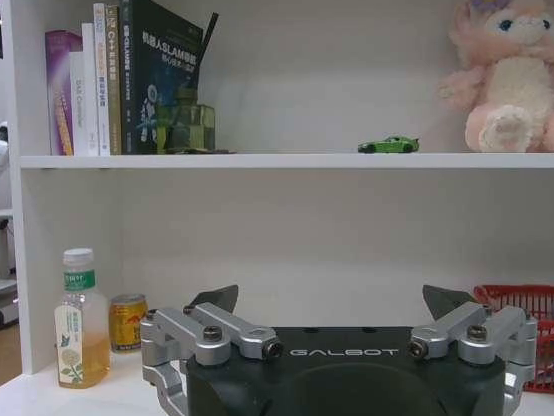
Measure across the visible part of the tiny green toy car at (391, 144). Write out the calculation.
True size ~ 7.9 cm
Edge pixels: (359, 145), (418, 144)
Apparent size = sqrt((418 - 359)**2 + (145 - 144)**2) = 59 px
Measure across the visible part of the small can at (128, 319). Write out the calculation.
True size ~ 9.9 cm
Edge pixels: (128, 294), (128, 351)
Apparent size = 351 - 294 = 57 px
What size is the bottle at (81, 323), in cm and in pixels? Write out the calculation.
True size ~ 20.7 cm
Edge pixels: (78, 248), (84, 387)
Apparent size = sqrt((84 - 78)**2 + (387 - 248)**2) = 139 px
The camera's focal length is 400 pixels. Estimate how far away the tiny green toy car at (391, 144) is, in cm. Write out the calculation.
Distance = focal length * true size / apparent size = 400 * 7.9 / 59 = 53.6 cm
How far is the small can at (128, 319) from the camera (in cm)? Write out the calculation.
Distance = focal length * true size / apparent size = 400 * 9.9 / 57 = 69.5 cm
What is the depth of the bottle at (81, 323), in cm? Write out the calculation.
Distance = focal length * true size / apparent size = 400 * 20.7 / 139 = 59.6 cm
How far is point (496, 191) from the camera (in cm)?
71.6
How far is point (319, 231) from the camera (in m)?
0.772
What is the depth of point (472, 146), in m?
0.541
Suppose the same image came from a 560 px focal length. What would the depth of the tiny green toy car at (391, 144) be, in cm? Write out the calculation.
Distance = focal length * true size / apparent size = 560 * 7.9 / 59 = 75.0 cm
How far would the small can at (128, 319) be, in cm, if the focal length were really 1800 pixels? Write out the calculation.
Distance = focal length * true size / apparent size = 1800 * 9.9 / 57 = 312.6 cm
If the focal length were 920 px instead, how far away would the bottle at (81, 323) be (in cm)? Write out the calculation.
Distance = focal length * true size / apparent size = 920 * 20.7 / 139 = 137.0 cm
